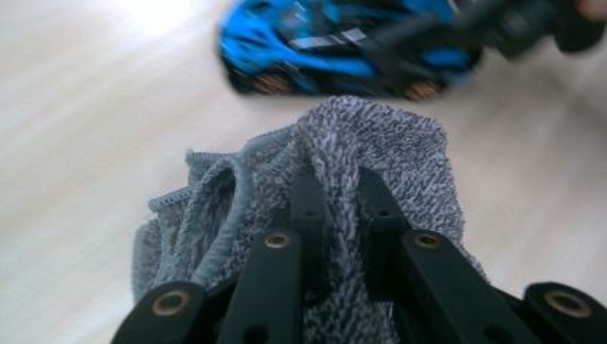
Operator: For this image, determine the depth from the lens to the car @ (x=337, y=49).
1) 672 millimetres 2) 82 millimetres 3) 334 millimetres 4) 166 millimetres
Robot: 4) 166 millimetres
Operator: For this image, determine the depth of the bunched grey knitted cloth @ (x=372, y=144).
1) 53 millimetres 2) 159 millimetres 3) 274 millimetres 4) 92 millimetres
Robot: 4) 92 millimetres
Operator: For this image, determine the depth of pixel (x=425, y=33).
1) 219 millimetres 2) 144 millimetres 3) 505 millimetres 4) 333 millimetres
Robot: 2) 144 millimetres
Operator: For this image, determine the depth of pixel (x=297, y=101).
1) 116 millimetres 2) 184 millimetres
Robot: 2) 184 millimetres
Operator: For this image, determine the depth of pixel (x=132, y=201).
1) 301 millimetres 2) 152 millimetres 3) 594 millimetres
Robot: 2) 152 millimetres
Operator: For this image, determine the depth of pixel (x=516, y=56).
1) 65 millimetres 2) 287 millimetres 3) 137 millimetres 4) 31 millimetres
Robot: 3) 137 millimetres
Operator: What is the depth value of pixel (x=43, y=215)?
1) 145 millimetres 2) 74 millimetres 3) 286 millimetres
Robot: 1) 145 millimetres
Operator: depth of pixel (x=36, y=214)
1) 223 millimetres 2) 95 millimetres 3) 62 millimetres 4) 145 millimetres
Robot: 4) 145 millimetres
